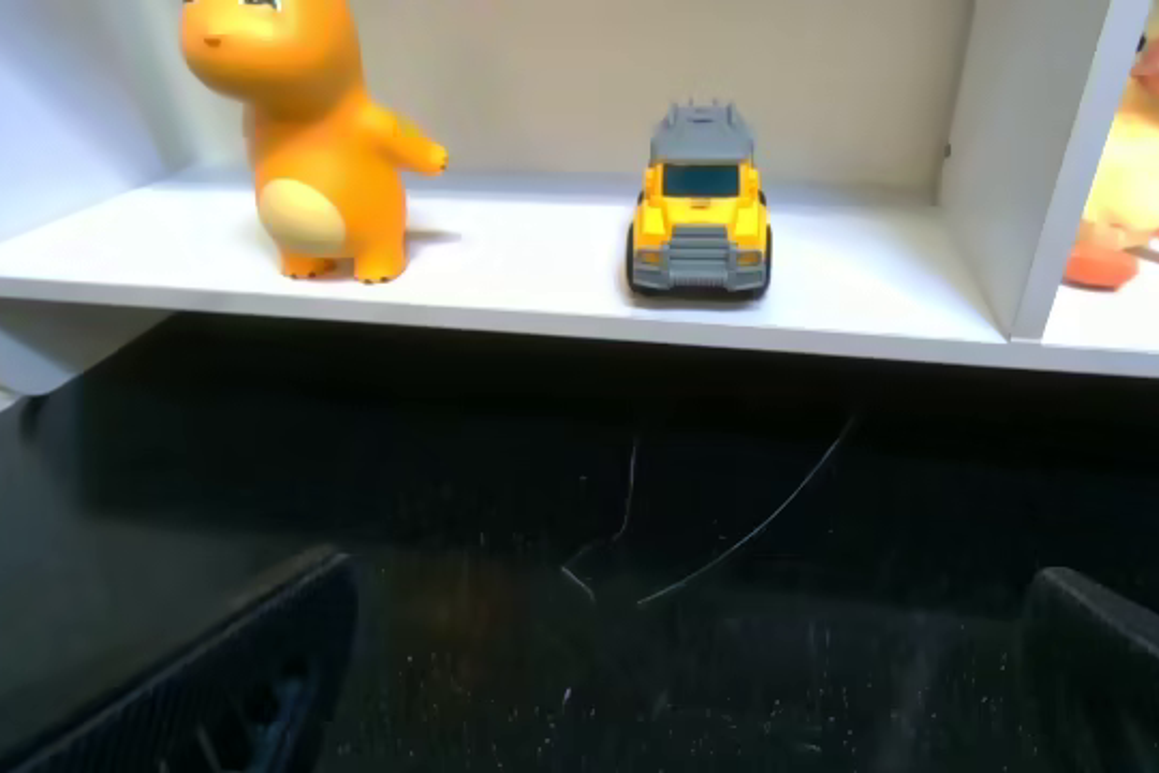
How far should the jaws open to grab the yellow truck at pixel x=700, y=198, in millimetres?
52
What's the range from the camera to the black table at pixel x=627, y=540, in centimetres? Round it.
31
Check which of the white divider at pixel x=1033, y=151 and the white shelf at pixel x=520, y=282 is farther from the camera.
white shelf
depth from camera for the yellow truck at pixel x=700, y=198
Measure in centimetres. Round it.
29
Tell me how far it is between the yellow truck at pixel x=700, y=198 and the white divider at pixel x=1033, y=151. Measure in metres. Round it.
0.13
